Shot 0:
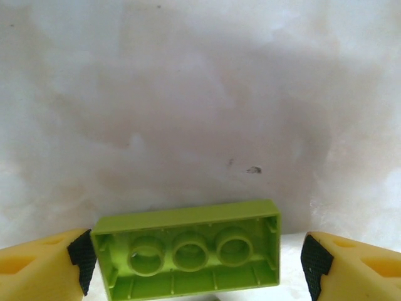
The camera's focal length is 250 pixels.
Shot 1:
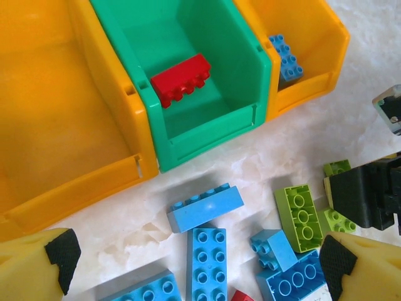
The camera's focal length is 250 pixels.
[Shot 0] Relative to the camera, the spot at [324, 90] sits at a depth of 3.3 inches.
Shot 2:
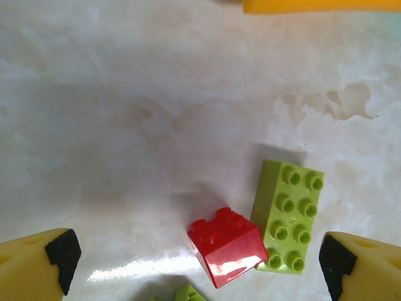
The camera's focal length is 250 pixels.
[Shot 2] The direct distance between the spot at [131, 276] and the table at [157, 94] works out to 4.1 inches.
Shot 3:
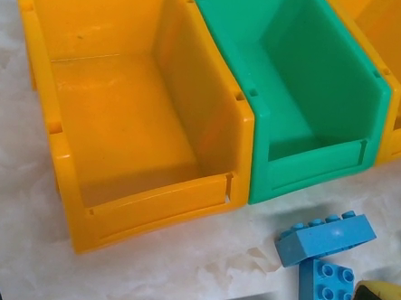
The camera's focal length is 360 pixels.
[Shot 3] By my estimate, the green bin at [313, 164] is 10.8 inches from the camera.
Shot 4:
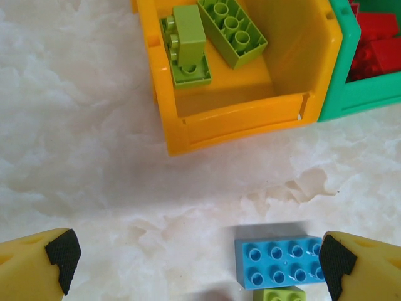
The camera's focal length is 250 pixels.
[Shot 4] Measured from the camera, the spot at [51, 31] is 8.3 inches away.
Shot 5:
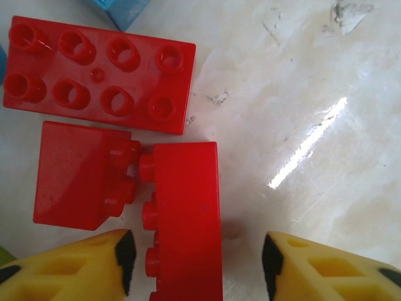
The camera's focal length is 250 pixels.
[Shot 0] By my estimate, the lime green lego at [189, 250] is 3.7 inches from the camera.
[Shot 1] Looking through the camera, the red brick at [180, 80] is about 9.3 inches away.
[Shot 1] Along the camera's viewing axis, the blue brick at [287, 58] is 12.0 inches out.
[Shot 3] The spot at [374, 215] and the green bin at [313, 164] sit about 3.6 inches from each other.
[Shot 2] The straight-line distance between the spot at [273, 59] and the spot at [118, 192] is 4.9 inches.
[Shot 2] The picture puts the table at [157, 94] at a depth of 5.4 inches.
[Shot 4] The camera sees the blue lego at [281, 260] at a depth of 7.0 inches.
